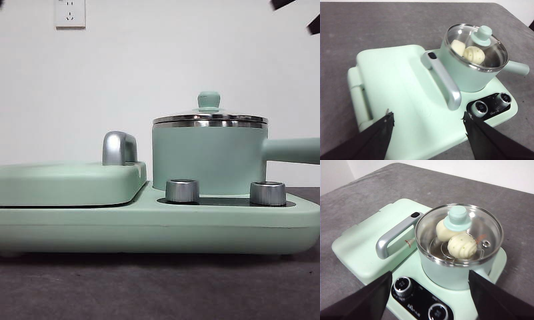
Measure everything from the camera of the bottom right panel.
the smooth bun at x=444, y=231 along-axis offset from fingertips = 19.4 cm.
Euclidean distance to the ridged bun at x=463, y=246 from fingertips = 16.7 cm.
the smooth bun at x=444, y=231 offset left or right of the gripper = Right 3.1 cm.
